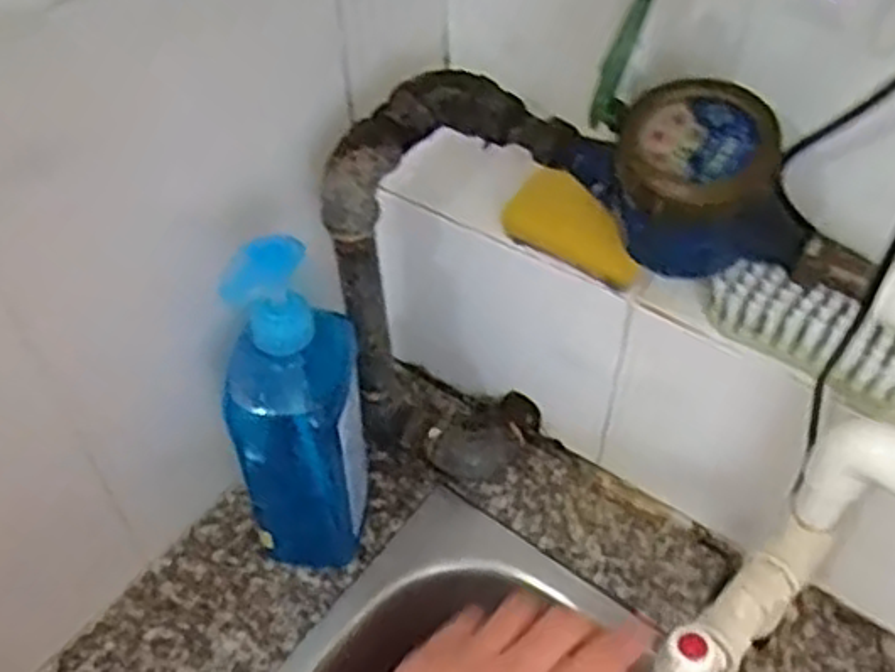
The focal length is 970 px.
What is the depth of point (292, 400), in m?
0.566
